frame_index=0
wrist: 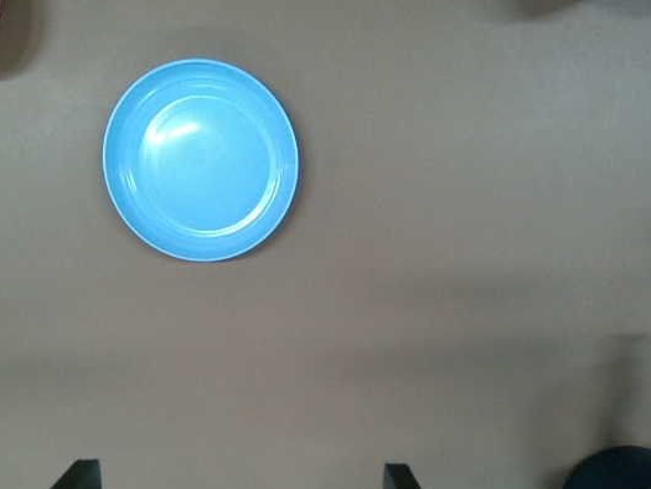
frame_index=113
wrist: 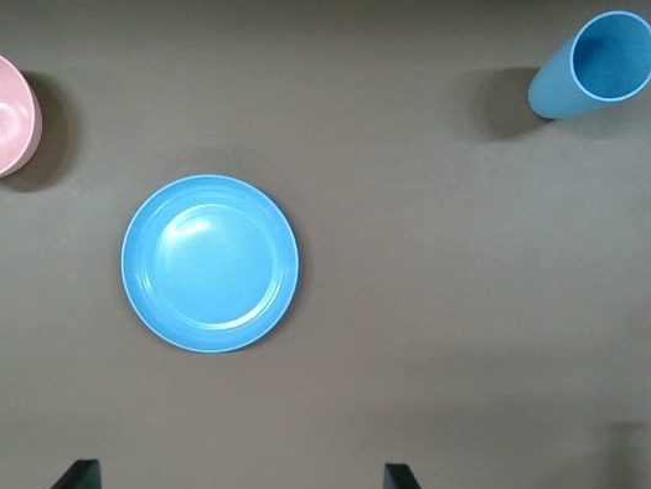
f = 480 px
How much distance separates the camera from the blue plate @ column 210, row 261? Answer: 55.1 centimetres
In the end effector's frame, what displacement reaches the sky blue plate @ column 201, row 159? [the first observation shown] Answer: Left: 6.6 centimetres; up: 16.6 centimetres; forward: 35.7 centimetres
